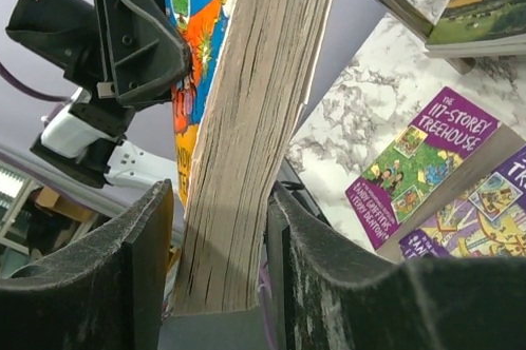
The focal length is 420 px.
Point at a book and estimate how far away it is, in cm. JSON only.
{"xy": [452, 144], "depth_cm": 46.9}
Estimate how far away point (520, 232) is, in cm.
36.4
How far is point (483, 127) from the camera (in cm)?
44.1
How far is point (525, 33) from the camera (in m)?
0.381
